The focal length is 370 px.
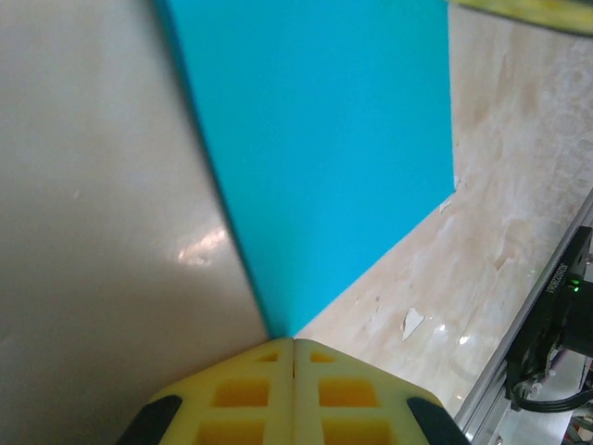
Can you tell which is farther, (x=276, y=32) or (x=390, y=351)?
(x=390, y=351)

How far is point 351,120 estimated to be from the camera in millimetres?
91

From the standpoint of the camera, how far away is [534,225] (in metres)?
0.24

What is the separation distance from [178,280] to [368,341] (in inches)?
3.05

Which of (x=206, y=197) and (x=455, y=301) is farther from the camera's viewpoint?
(x=455, y=301)

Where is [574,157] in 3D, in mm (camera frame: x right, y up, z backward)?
(223, 54, -282)

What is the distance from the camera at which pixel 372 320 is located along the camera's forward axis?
4.82 inches

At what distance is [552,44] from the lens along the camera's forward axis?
0.19m

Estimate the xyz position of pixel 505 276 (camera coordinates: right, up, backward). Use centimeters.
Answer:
(13.1, -3.1, -22.0)

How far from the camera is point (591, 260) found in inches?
14.79

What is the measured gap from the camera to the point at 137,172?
6.0 cm

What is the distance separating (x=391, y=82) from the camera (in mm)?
100

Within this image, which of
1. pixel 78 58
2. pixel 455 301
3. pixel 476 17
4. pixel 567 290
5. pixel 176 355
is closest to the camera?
pixel 78 58

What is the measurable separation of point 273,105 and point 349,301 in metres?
0.06

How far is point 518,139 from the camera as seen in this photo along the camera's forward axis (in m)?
0.18

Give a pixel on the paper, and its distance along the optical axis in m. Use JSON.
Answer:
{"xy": [324, 147], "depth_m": 0.086}

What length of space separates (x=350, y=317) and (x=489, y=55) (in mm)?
116
